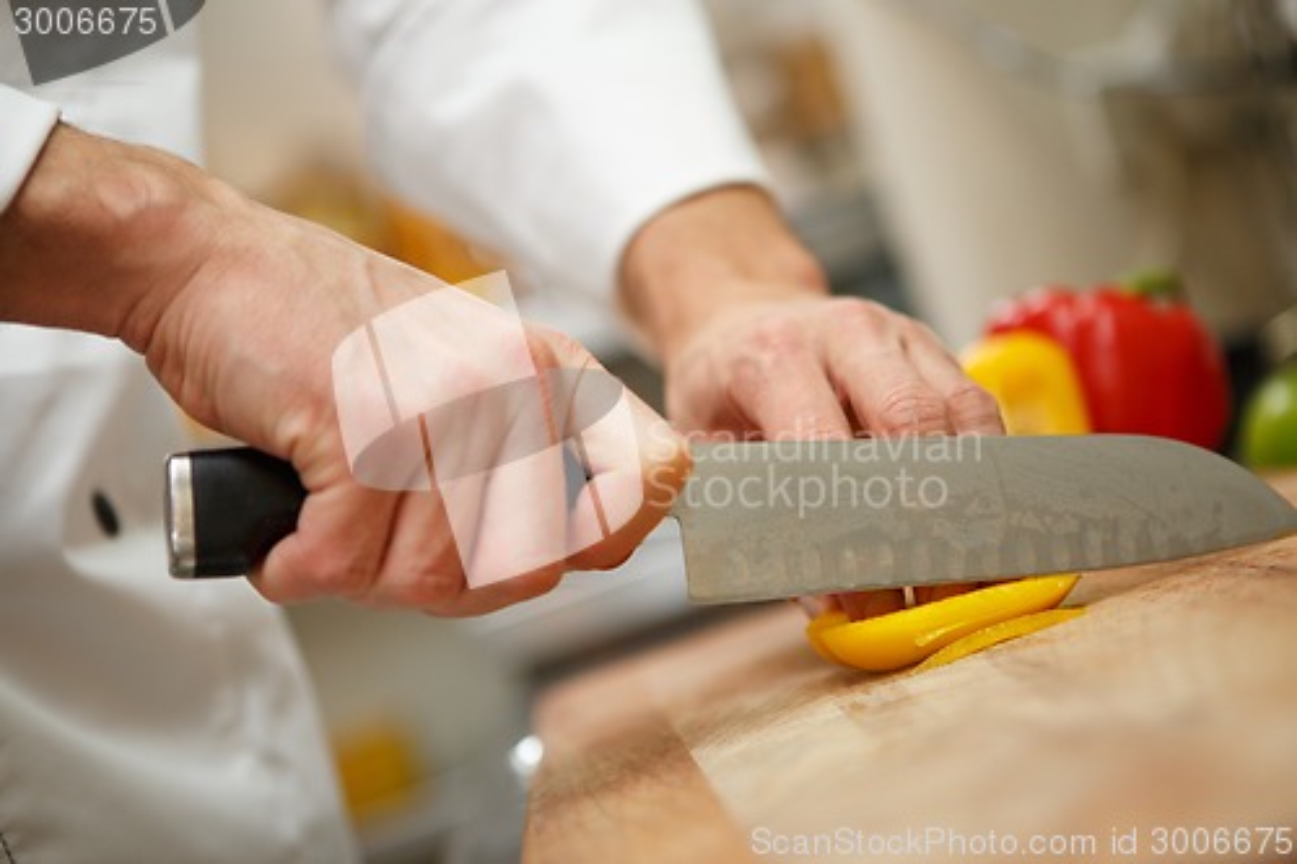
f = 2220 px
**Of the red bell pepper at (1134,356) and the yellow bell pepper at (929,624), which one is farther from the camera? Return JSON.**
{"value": "red bell pepper"}

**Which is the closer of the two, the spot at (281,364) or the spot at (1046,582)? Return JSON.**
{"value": "spot at (281,364)"}

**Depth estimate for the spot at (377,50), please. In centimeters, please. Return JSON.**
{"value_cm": 79.5}

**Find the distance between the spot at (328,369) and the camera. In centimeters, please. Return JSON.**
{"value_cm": 50.4}

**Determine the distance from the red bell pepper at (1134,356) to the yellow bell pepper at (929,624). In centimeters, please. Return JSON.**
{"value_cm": 32.9}

